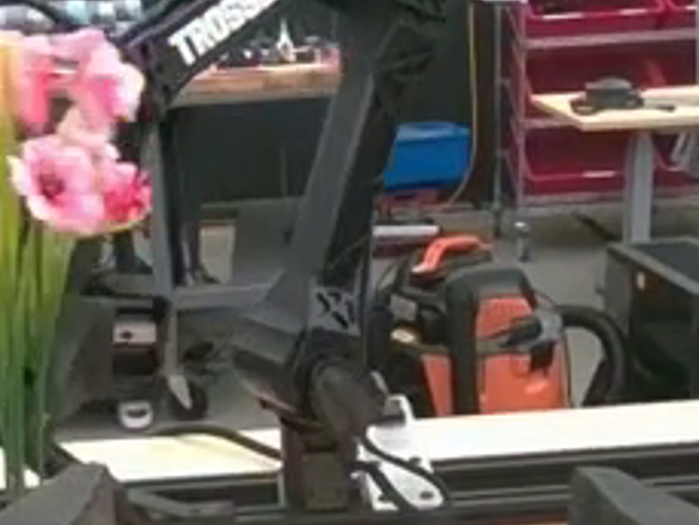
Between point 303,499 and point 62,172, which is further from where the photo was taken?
point 303,499

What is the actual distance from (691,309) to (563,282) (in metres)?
1.298

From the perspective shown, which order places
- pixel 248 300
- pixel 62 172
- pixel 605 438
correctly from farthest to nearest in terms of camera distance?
pixel 605 438
pixel 248 300
pixel 62 172

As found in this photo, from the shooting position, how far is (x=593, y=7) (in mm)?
4211

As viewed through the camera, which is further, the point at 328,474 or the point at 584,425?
the point at 584,425

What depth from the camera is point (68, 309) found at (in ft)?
1.367

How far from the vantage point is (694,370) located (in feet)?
7.425

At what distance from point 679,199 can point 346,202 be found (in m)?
3.301

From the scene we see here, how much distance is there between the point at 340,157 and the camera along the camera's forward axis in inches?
26.26

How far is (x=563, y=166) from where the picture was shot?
13.415ft

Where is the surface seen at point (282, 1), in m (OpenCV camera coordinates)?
(-0.043, -0.158, 0.611)

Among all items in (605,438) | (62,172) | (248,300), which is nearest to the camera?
(62,172)

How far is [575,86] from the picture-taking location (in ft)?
13.354

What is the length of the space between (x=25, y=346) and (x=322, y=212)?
312 mm

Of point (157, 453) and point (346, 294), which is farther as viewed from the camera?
point (157, 453)

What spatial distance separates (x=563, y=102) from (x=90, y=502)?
3499mm

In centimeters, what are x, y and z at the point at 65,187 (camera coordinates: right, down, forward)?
(-10.8, -2.8, 36.5)

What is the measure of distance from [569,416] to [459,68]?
142.34 inches

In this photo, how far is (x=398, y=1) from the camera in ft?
2.137

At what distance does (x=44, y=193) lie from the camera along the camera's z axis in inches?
14.43

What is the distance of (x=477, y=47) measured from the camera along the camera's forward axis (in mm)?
4336

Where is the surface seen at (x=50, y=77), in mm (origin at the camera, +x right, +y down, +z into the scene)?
(-116, -71, 375)

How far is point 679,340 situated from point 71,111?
212.5cm
